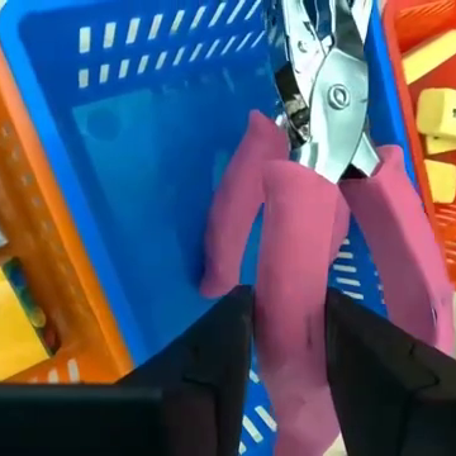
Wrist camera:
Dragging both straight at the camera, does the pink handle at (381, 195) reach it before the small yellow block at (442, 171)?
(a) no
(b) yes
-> (b)
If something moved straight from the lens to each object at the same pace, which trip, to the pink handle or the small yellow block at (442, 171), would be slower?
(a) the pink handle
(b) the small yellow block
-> (b)
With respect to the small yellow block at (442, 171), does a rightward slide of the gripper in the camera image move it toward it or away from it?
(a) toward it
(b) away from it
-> (a)
